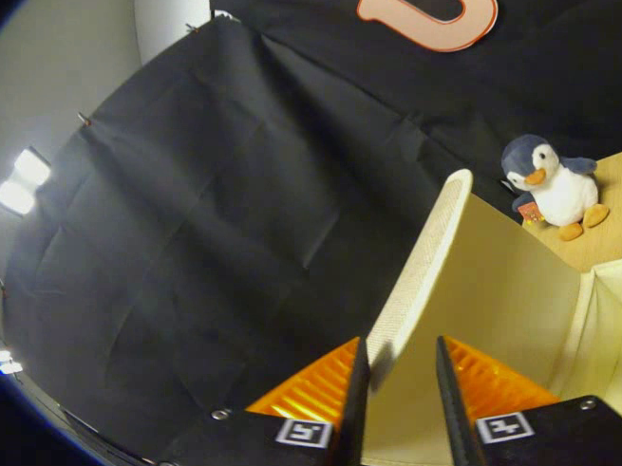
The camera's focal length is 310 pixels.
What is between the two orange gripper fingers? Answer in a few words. The edge of a cream-coloured panel
Compute the depth of the surface at (295, 126) in camera coordinates. Reply in plain English. The depth at the surface at (295, 126) is 921 mm.
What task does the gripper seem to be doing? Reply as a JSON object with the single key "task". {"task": "gripping or moving the edge of a cream-coloured panel, perhaps the lid or side of a box"}
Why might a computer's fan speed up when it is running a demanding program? The processor gives off more heat when it works hard, so the fan spins faster to cool it.
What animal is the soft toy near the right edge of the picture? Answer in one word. Penguin
At what distance from the camera does the plush penguin at (552, 185) appear? Reply in plain English. Looking through the camera, the plush penguin at (552, 185) is about 411 mm away.
